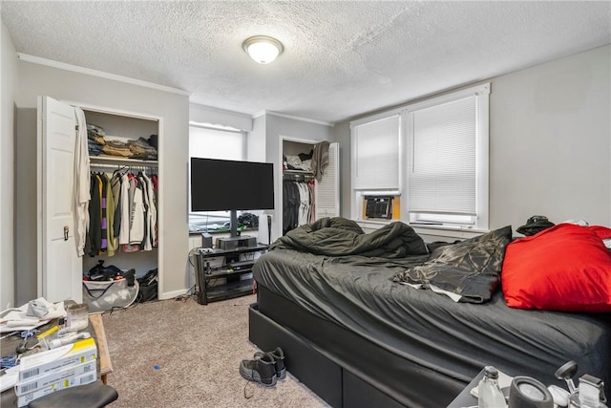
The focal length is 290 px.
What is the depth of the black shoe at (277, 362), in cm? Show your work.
Edges: (256, 352), (283, 378)
Physical size across the line of sight ≈ 25.7 cm
Size in the image = √((283 − 256)² + (378 − 352)²) = 37 px
Distance = focal length × physical size / size in the image = 290 × 25.7 / 37 = 201.4 cm
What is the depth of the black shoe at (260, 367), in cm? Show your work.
Edges: (238, 369), (275, 369)
Physical size across the line of sight ≈ 24.3 cm
Size in the image = 275 − 238 = 37 px
Distance = focal length × physical size / size in the image = 290 × 24.3 / 37 = 190.5 cm
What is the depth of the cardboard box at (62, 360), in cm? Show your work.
Edges: (19, 370), (96, 346)
Physical size across the line of sight ≈ 29.2 cm
Size in the image = √((96 − 19)² + (370 − 346)²) = 81 px
Distance = focal length × physical size / size in the image = 290 × 29.2 / 81 = 104.5 cm
